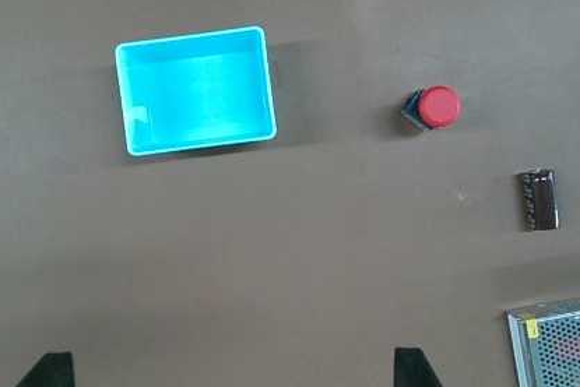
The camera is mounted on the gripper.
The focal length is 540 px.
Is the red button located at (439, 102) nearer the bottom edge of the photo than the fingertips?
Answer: No.
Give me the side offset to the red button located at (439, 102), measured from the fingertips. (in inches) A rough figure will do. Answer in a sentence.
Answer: Seen from the wrist camera, the red button located at (439, 102) is offset from the fingertips by 7in to the right.
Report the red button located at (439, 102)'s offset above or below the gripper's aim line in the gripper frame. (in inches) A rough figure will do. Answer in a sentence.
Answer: For the arm to point straight at the red button located at (439, 102), its up/down shift in gripper coordinates is 3in up.
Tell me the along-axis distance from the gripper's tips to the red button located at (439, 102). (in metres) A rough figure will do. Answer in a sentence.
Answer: Projected onto the approach axis, the distance from the fingertips to the red button located at (439, 102) comes to 0.35m.
